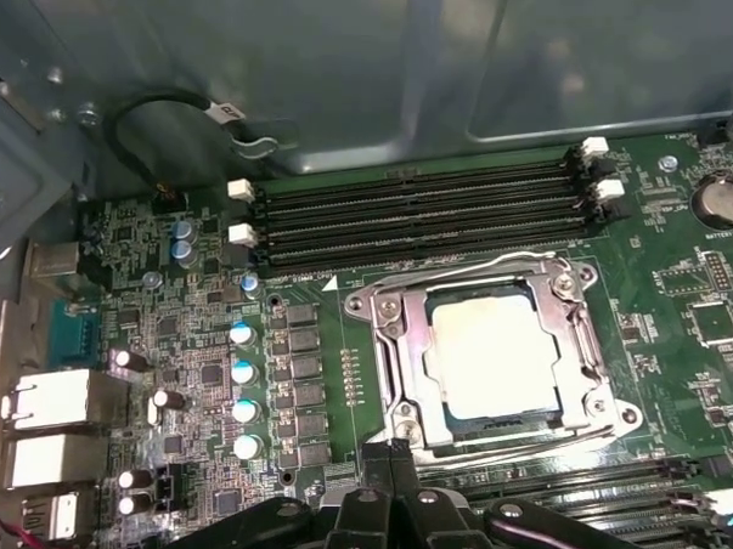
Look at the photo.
From where the picture was taken, the green motherboard at (191,343) is about 188 millimetres away.
The estimated distance from the spot at pixel (710,4) to the green motherboard at (191,343) is 216 millimetres.
The distance separating the spot at pixel (368,41) and the spot at pixel (398,128) is roughly 47 millimetres.
The extra depth of the spot at pixel (560,456) over the spot at pixel (449,528) is 74 millimetres.
The range from the camera to the spot at pixel (710,4) is 157 millimetres.
